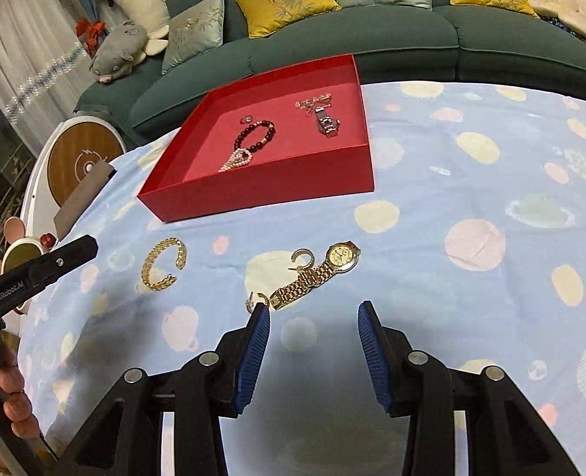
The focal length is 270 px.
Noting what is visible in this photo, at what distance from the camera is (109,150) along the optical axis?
1000 millimetres

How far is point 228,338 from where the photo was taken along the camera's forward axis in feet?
0.284

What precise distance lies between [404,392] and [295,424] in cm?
10.4

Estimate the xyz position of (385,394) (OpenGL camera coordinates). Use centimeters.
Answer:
(2.6, -4.6, -6.4)

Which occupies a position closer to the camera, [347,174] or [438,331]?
[438,331]

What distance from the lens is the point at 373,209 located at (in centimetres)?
20.1

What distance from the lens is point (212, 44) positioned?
976mm

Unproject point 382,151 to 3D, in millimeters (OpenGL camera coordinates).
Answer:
(85, 84, -235)

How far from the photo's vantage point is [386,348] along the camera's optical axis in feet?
0.262

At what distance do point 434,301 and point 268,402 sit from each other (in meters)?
0.123

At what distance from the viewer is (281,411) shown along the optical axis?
5.46 inches

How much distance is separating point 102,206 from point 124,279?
0.791 ft

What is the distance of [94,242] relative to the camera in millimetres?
164

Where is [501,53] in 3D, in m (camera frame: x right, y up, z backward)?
(0.634, 0.585, -0.472)

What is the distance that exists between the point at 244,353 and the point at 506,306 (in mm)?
156

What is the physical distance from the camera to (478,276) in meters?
0.142

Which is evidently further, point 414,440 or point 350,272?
point 350,272

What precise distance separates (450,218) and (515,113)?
0.663 feet

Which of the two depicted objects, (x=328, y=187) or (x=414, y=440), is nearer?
(x=414, y=440)

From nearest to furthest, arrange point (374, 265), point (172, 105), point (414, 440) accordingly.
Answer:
point (414, 440) → point (374, 265) → point (172, 105)

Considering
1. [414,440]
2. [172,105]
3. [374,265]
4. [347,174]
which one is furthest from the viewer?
[172,105]

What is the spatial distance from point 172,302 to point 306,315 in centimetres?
12.7

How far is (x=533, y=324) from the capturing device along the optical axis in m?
0.108
